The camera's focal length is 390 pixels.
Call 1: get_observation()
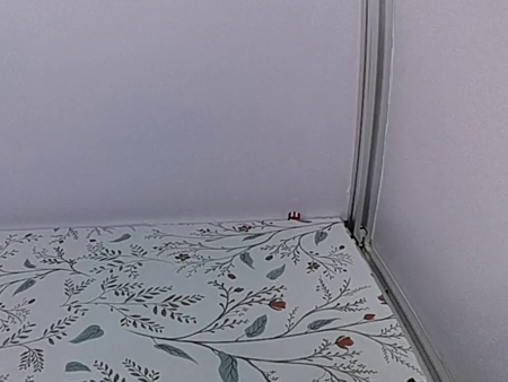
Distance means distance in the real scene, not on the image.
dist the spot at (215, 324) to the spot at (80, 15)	38.2 centimeters
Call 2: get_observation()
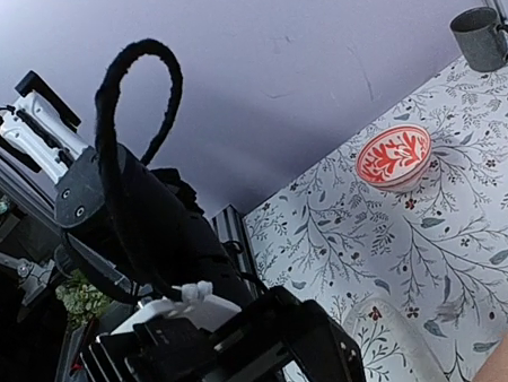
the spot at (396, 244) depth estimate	46.6 centimeters
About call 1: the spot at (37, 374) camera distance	25.0 centimeters
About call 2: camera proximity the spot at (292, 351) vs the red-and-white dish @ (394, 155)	The spot at (292, 351)
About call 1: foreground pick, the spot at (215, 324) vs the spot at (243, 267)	The spot at (215, 324)
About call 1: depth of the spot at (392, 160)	45.5 centimeters
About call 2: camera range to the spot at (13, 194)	67.1 centimeters
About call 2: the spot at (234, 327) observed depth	18.1 centimeters
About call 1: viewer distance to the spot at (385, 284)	40.9 centimeters
